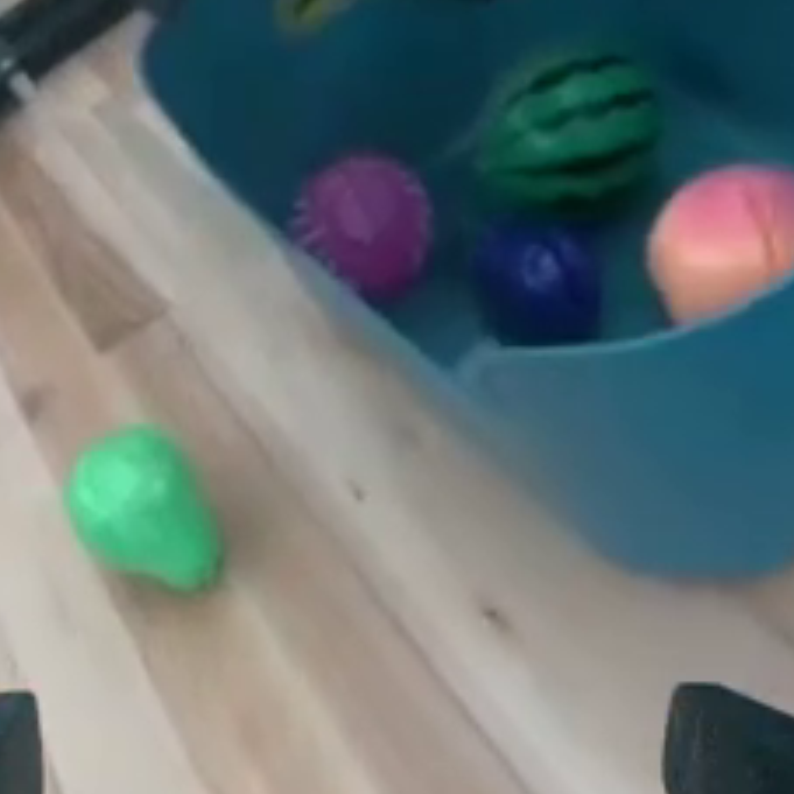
the striped watermelon @ <568, 141> distance to camera: 37.9 cm.
the striped watermelon @ <568, 141> width, estimated: 5.6 cm.
